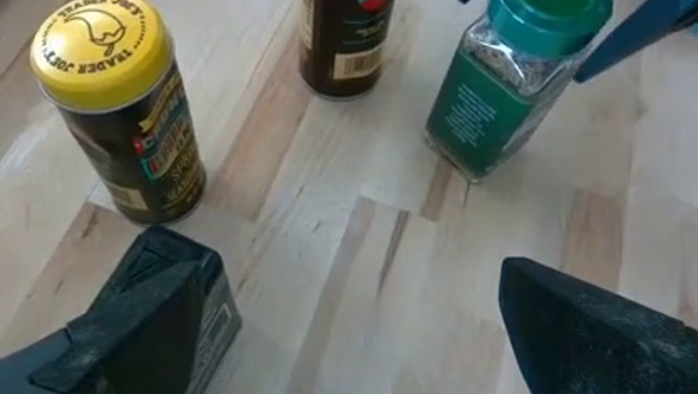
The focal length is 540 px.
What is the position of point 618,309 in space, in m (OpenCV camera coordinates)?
(0.039, 0.017, 0.084)

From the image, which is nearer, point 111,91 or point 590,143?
point 111,91

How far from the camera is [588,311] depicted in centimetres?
8.3

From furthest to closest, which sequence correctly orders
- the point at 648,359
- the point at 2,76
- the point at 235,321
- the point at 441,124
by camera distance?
the point at 2,76 → the point at 441,124 → the point at 235,321 → the point at 648,359

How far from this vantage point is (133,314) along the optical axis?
78 mm

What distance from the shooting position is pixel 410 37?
0.344m

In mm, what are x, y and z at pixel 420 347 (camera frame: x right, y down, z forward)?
(32, 69, 255)

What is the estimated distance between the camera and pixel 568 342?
8.6cm

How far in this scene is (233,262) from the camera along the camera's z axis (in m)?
0.264

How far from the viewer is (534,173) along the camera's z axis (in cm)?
30.5

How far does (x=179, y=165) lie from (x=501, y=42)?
0.474 feet

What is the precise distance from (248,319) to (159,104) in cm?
11.0

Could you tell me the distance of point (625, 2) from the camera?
375 mm

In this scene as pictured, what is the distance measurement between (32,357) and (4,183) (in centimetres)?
25.3

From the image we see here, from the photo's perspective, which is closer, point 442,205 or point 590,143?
point 442,205

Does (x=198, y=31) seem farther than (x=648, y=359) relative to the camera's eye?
Yes

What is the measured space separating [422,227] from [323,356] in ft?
0.272

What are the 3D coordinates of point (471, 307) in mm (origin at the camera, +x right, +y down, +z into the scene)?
(57, 53, 267)

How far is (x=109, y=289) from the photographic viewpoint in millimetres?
171

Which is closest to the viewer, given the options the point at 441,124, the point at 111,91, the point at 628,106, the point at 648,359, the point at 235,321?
the point at 648,359

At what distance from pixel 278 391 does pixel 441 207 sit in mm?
124

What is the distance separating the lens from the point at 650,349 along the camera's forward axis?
0.233ft

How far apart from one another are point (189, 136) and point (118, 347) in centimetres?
18.1
